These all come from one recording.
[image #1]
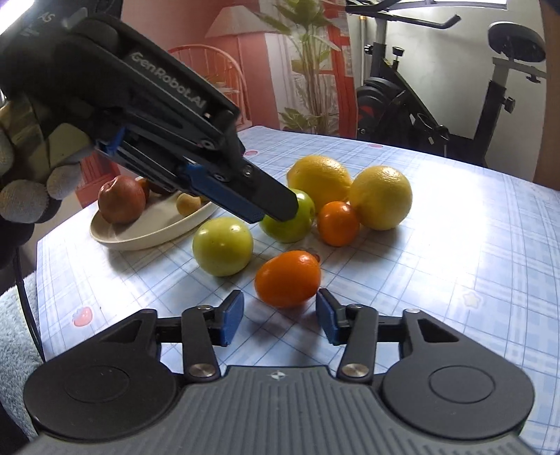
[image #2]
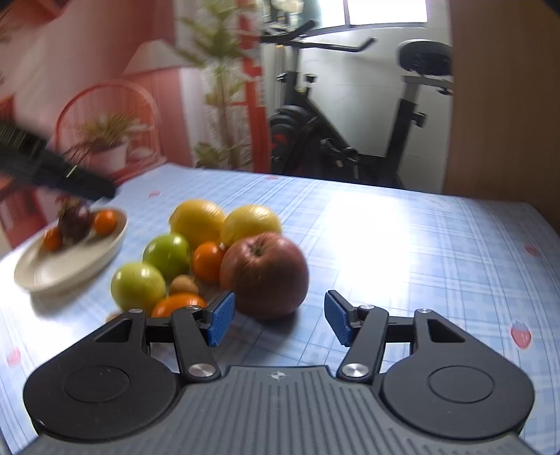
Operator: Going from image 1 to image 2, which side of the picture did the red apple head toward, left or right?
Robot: Right
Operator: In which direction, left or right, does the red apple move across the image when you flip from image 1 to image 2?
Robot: Right
